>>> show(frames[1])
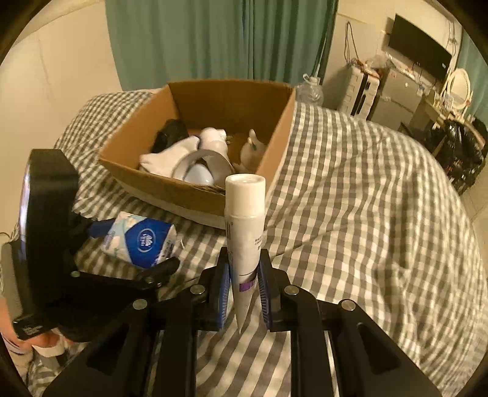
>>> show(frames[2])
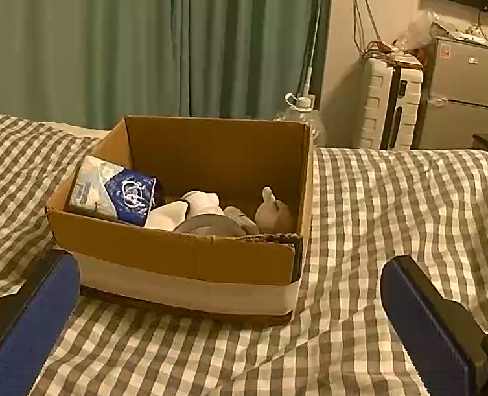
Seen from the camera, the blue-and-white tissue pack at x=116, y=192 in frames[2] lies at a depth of 35.9 centimeters.
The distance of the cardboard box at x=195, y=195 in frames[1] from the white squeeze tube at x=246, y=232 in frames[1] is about 9.2 centimeters.
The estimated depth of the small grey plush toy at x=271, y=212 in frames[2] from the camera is 38.9 centimeters.
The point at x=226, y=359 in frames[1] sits 11.8 centimeters from the camera.
